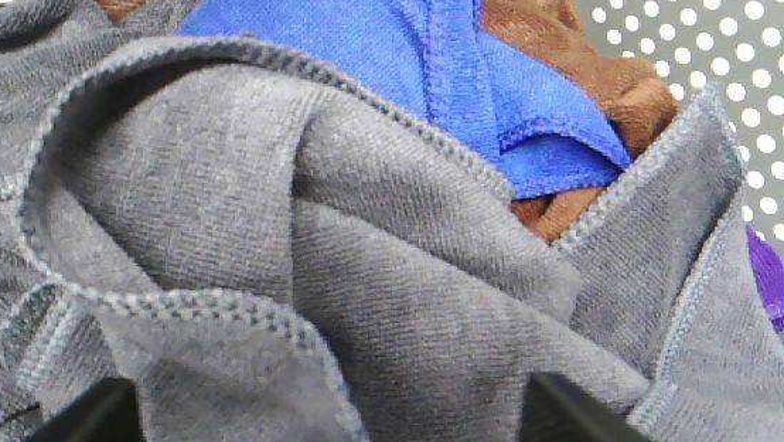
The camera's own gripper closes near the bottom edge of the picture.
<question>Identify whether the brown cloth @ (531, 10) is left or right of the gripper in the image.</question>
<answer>right</answer>
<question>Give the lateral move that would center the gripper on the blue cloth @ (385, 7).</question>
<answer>1.8 cm to the right</answer>
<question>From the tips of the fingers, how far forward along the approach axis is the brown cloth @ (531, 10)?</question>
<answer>15.5 cm</answer>
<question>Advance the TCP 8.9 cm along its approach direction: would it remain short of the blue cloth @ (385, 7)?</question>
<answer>yes</answer>
